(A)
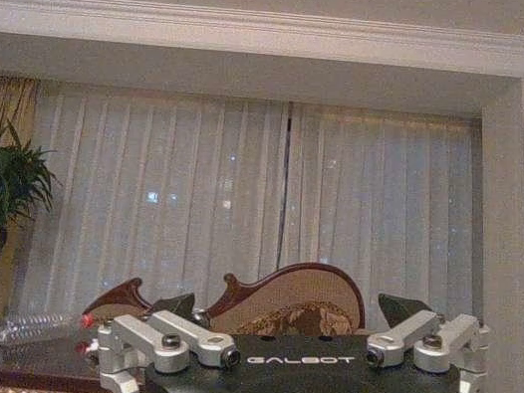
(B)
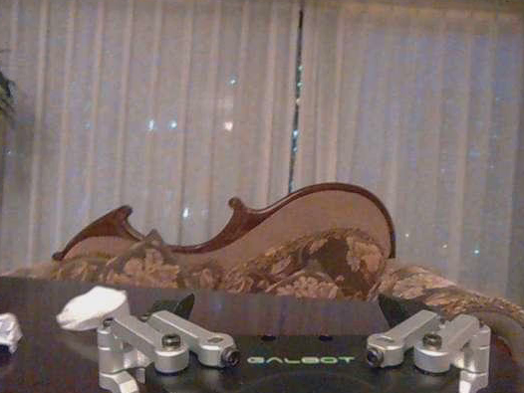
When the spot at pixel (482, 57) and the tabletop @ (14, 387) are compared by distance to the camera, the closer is the tabletop @ (14, 387).
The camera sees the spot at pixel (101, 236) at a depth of 1.98 metres.
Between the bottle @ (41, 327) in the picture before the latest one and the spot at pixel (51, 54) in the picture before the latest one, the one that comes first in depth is the bottle @ (41, 327) in the picture before the latest one.
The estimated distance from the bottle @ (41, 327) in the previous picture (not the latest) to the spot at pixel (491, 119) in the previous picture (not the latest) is 2.80 metres.
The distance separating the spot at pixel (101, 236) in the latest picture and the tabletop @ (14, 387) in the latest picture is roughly 1.75 metres.
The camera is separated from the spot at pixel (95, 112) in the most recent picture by 2.64 metres.
